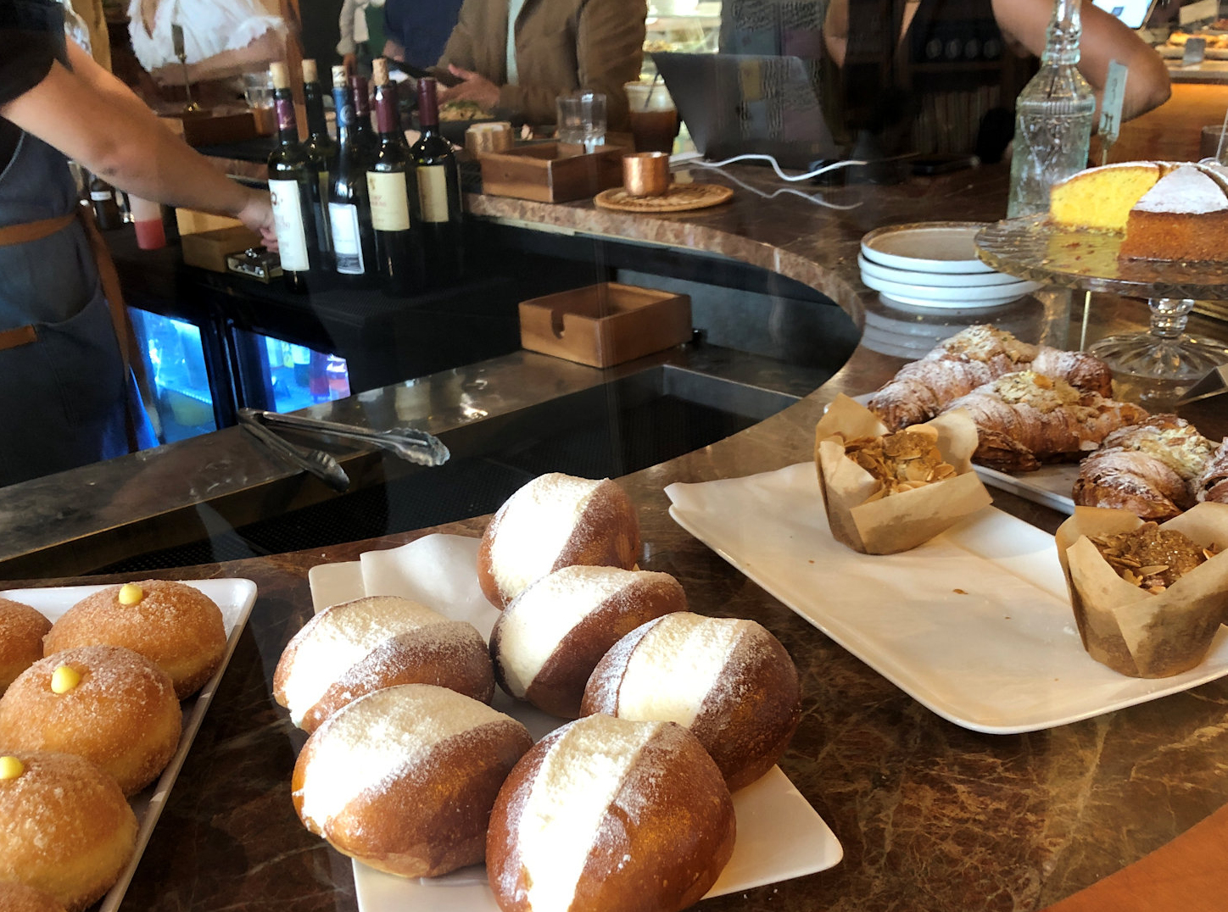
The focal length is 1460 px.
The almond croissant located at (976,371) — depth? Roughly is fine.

105 centimetres

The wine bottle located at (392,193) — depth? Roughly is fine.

169 centimetres

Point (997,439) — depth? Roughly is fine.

96 centimetres

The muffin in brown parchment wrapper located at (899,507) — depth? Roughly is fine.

87 centimetres

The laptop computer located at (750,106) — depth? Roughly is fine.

192 centimetres

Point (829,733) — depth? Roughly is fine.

77 centimetres

